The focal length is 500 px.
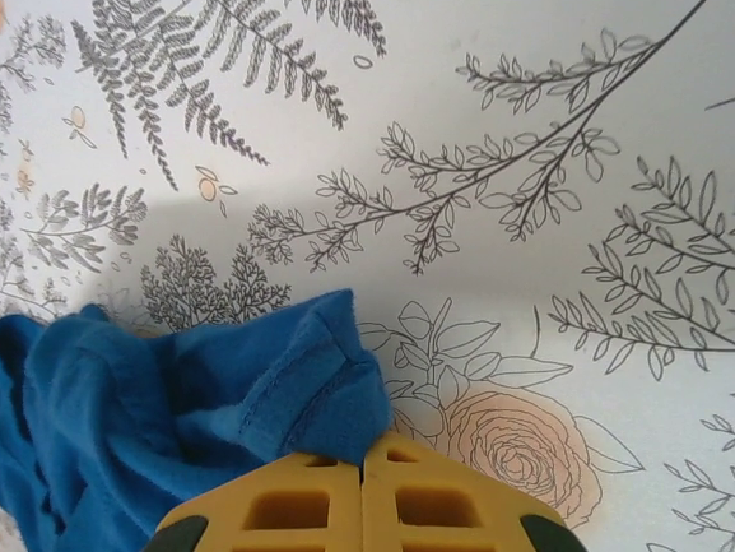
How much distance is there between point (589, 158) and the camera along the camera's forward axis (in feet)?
0.309

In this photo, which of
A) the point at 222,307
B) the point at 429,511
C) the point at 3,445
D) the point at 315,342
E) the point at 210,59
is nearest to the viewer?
the point at 429,511

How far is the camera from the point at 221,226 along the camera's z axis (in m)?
0.157

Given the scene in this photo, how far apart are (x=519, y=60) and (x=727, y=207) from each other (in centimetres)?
4.5

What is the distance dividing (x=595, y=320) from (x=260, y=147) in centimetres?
9.6

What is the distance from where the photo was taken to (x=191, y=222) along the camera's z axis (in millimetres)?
165

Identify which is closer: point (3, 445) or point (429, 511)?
point (429, 511)

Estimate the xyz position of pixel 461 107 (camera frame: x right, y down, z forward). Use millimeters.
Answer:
(20, -35, 105)

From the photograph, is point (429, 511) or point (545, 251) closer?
point (429, 511)

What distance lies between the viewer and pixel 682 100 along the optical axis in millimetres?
84

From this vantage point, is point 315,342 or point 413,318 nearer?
point 315,342

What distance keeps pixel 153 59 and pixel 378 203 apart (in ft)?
0.298

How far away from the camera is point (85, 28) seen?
0.553 ft

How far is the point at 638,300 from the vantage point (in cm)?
9.6

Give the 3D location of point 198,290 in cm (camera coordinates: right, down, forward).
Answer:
(-5.9, 0.5, 17.3)

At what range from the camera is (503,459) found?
0.123m

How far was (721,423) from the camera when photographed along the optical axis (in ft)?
0.308

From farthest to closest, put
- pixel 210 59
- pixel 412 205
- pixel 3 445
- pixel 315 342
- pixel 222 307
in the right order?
pixel 3 445 → pixel 222 307 → pixel 210 59 → pixel 412 205 → pixel 315 342

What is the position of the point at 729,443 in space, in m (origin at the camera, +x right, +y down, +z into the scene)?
(0.068, 0.031, 0.094)

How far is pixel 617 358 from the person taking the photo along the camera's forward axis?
101mm

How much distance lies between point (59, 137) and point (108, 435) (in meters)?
0.125

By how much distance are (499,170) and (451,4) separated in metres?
0.034
